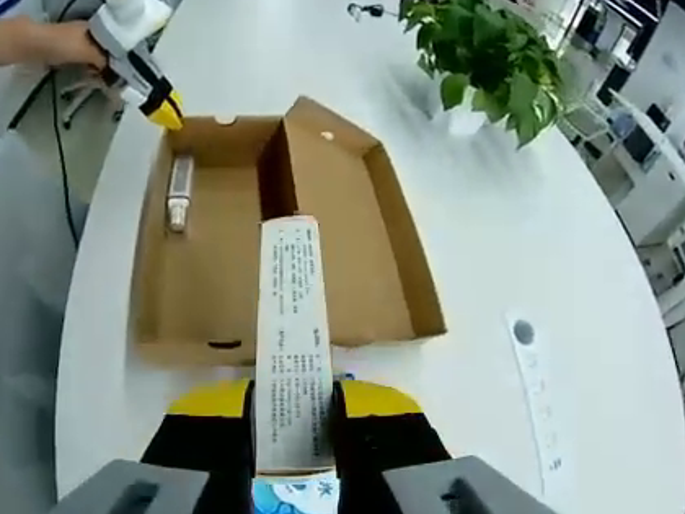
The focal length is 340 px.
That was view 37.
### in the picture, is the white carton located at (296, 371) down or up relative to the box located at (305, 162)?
Down.

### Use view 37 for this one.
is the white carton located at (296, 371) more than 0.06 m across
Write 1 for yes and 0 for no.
0

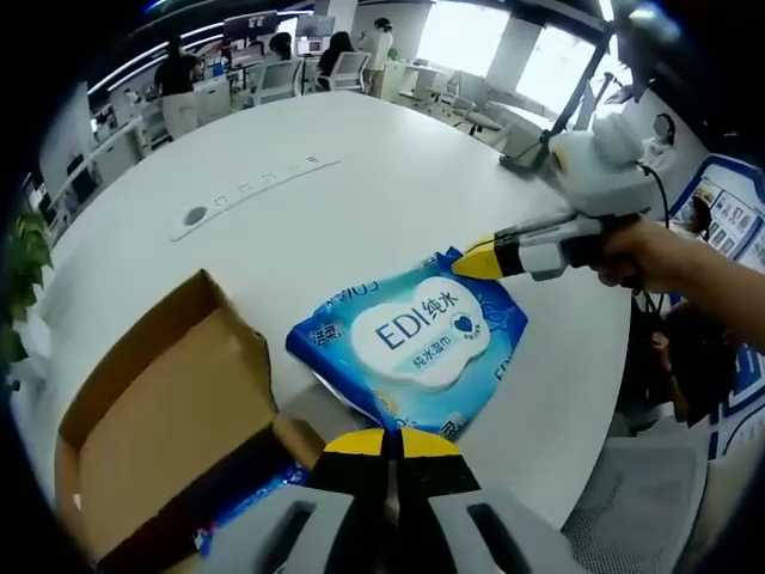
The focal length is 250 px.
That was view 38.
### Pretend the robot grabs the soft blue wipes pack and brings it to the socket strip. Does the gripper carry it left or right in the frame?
Left.

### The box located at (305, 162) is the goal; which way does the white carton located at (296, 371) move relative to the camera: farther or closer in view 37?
Farther.

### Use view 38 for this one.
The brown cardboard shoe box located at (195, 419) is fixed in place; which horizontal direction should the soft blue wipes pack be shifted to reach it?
Left.

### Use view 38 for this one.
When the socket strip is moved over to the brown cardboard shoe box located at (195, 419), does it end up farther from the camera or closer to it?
Closer.

